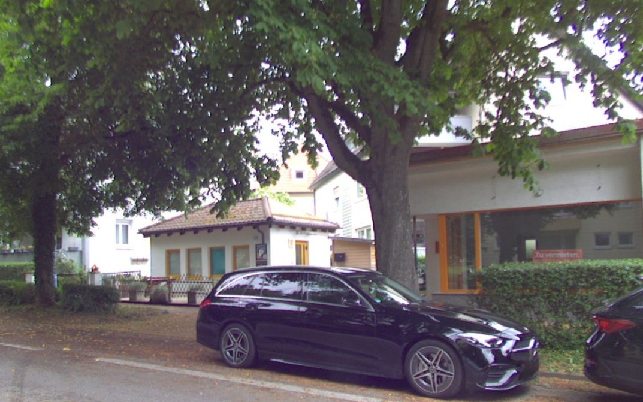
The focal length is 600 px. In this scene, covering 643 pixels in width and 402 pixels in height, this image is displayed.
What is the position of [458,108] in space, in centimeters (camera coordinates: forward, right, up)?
(1013, 215, 142)

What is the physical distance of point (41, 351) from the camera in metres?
9.33

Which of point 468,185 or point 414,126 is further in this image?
point 468,185

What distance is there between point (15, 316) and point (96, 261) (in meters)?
11.0

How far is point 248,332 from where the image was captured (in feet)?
26.6

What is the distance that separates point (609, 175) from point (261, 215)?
36.7 feet

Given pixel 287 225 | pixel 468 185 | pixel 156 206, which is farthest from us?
pixel 287 225

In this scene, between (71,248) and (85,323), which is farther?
(71,248)

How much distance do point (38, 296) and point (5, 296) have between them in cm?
218

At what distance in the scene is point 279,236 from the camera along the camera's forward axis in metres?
21.4

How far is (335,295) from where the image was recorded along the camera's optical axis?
8.76 m

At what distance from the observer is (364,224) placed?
30.6 meters

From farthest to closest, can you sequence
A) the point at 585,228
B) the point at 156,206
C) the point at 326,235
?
1. the point at 326,235
2. the point at 585,228
3. the point at 156,206

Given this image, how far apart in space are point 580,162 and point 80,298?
40.3ft

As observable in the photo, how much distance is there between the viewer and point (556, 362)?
8.41 meters

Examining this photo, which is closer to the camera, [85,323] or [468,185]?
[85,323]

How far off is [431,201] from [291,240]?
25.0 feet

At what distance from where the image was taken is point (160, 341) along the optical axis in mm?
11207

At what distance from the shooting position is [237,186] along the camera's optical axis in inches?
640

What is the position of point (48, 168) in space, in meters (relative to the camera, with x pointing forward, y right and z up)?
(14.21, -6.79, 0.81)

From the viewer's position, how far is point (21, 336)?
11479 mm

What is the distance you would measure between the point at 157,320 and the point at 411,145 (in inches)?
322

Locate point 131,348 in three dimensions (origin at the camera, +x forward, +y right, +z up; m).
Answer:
(9.99, -3.31, -2.52)
